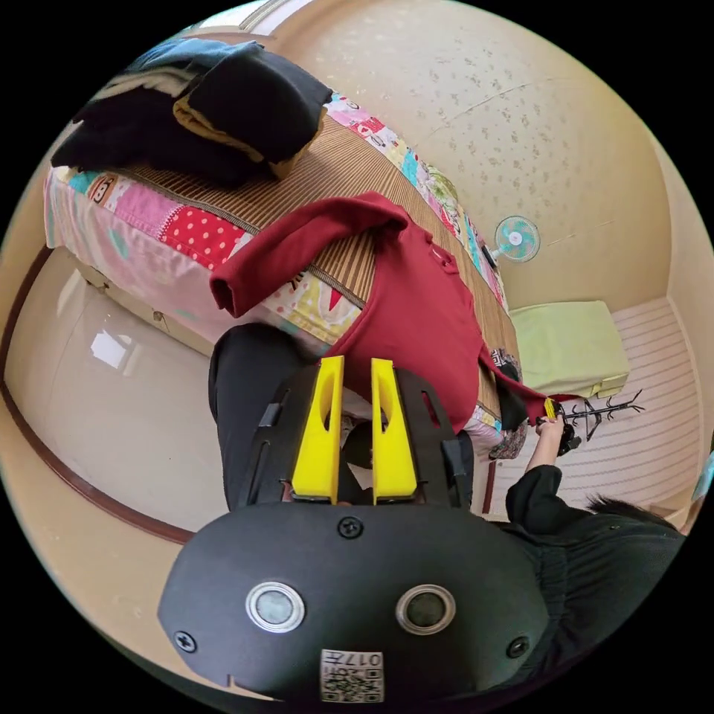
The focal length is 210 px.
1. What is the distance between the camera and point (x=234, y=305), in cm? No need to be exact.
Around 23 cm.
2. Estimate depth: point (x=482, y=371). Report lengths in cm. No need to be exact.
78 cm from the camera.
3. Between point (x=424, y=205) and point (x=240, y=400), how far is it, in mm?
Approximately 1132 mm.
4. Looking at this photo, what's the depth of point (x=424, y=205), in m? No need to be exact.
Looks like 0.84 m.
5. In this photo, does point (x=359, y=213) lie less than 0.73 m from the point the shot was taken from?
yes
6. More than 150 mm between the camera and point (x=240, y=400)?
yes
